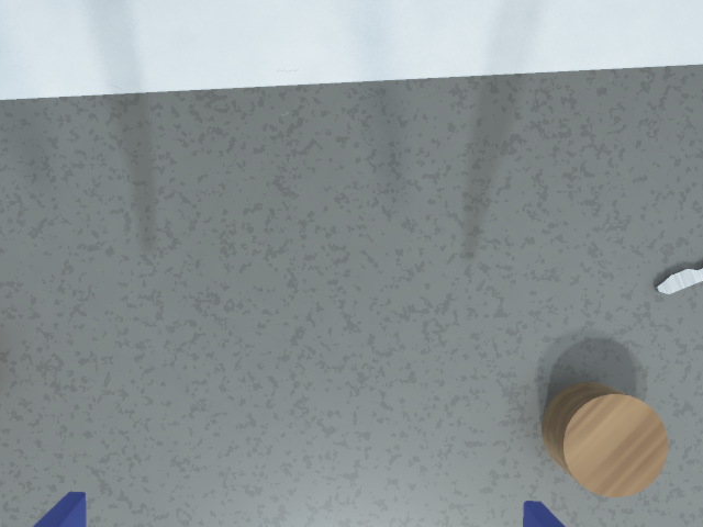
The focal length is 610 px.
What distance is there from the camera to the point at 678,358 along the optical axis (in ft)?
0.791

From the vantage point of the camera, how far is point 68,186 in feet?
0.739

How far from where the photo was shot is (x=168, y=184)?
228 mm

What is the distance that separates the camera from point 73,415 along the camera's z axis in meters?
0.227

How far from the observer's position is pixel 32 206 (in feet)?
0.737

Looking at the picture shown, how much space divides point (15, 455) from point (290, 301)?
0.121 m

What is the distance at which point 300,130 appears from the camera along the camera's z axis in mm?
231

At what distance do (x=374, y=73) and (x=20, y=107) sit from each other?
0.135 meters

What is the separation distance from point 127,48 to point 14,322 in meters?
0.113

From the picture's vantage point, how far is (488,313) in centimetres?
23.6

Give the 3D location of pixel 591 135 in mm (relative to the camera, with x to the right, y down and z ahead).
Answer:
(90, -48, 238)

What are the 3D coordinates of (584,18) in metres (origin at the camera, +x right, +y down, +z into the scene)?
(0.087, -0.092, 0.237)

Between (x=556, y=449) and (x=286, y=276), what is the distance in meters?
0.116

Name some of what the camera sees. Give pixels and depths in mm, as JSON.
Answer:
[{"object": "cylinder", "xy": [604, 438], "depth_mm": 219}]

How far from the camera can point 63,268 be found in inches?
8.89
